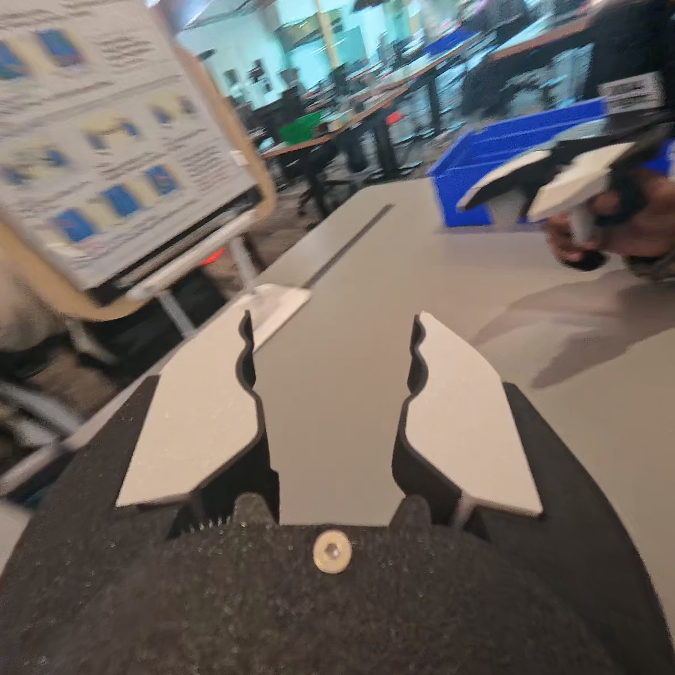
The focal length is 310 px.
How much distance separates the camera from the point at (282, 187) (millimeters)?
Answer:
The camera is 4677 mm from the point at (282, 187).
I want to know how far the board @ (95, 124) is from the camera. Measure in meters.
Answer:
Its depth is about 0.347 m.
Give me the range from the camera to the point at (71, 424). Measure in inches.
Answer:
Looks like 50.5 in.
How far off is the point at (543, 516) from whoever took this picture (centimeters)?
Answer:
5.9 cm, roughly.
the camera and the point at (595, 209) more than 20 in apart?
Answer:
No
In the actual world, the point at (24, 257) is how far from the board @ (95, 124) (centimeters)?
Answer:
I get 16.6 cm.
